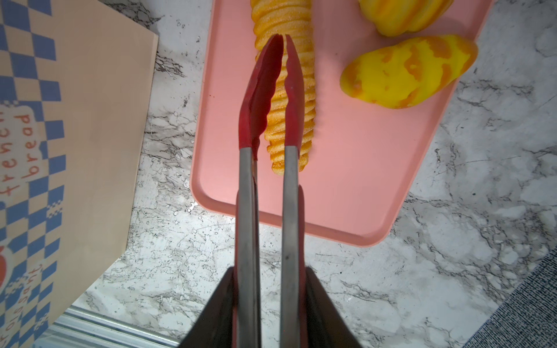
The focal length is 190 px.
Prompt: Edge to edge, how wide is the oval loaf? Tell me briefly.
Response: Somewhere near 5.9 cm.

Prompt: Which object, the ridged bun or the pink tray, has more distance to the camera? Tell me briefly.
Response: The pink tray is deeper.

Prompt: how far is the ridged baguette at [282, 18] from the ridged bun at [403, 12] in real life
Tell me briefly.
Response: 10.8 cm

